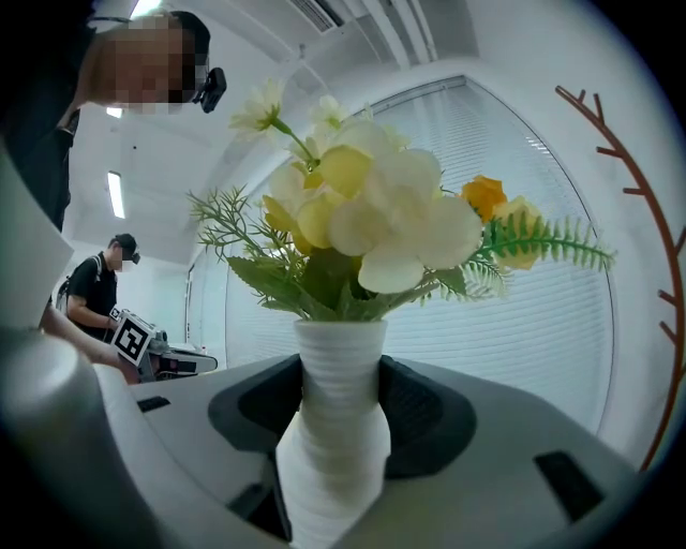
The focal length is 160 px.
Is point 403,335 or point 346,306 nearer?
point 346,306

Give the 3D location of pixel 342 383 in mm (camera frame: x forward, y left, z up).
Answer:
(78, 1, -59)

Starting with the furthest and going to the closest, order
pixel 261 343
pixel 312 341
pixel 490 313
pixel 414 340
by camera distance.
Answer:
pixel 261 343, pixel 414 340, pixel 490 313, pixel 312 341

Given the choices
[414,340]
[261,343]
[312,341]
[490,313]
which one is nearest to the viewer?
[312,341]

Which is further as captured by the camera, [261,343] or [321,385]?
[261,343]

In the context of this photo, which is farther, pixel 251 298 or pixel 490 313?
pixel 251 298

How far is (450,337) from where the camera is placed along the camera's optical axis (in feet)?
1.20

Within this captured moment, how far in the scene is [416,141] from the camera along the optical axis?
48.2 cm

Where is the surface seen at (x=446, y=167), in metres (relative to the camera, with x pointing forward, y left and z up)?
(0.417, -0.333, 0.347)

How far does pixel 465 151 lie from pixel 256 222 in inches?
48.24

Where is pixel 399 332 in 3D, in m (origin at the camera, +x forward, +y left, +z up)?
(0.447, -0.163, -0.172)

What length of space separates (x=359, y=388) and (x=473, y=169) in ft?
2.03

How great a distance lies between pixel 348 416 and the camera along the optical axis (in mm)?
77

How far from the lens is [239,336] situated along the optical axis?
99.2cm

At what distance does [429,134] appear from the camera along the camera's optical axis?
0.45 m

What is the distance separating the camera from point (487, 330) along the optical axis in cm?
31.6

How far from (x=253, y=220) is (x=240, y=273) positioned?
1.21 meters

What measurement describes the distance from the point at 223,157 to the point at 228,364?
2738 mm

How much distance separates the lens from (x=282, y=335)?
0.74m

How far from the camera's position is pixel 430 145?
1.479ft

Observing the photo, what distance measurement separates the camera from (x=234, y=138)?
173.7cm

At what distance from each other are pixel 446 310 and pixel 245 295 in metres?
1.12

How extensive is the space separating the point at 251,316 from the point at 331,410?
104.1 centimetres
